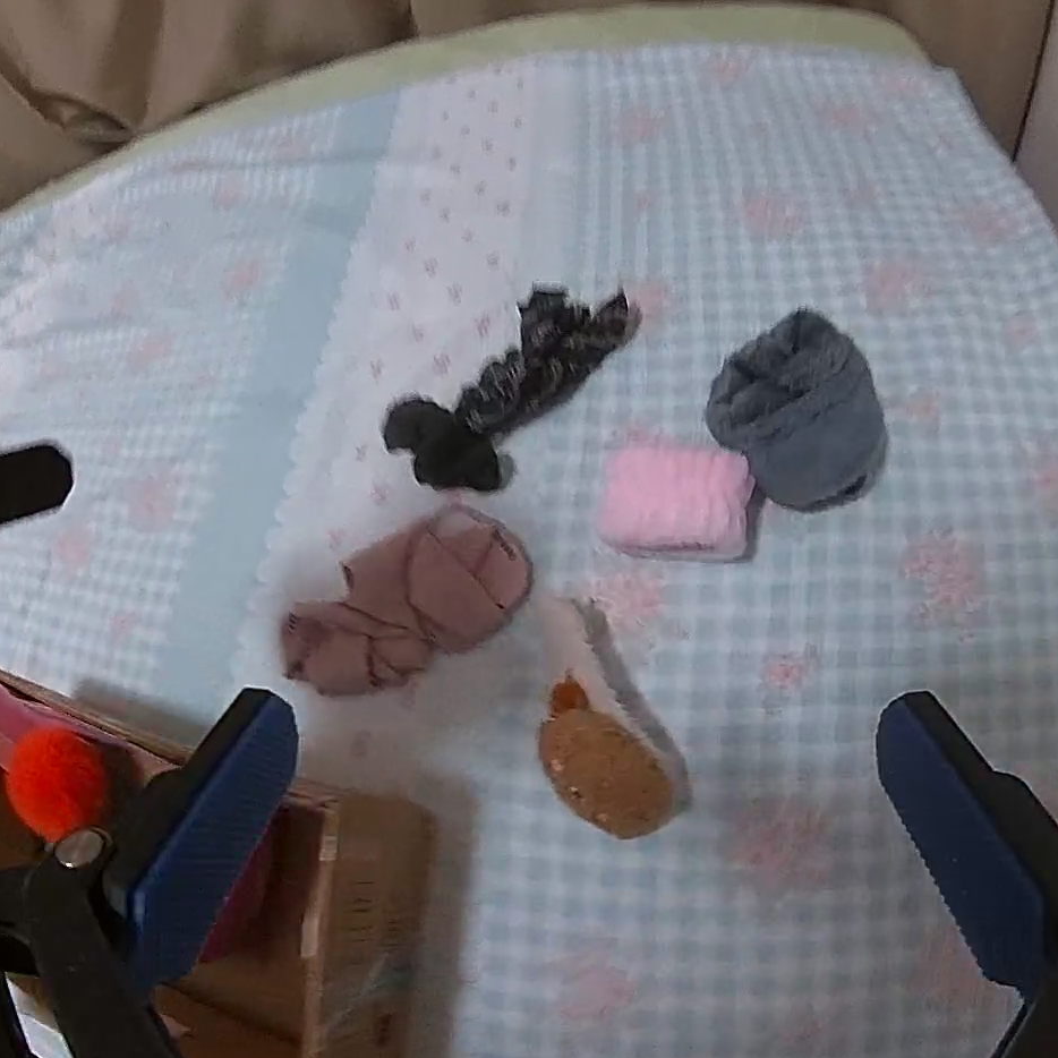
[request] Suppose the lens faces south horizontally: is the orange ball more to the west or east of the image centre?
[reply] east
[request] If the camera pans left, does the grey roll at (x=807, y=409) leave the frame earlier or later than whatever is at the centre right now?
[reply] earlier
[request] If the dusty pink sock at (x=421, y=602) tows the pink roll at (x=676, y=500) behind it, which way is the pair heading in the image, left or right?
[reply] left
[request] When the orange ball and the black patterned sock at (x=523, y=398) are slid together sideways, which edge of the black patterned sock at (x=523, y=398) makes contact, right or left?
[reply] left
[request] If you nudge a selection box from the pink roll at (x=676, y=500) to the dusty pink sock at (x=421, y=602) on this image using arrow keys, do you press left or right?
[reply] left
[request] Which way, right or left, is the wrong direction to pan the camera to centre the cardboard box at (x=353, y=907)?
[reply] right
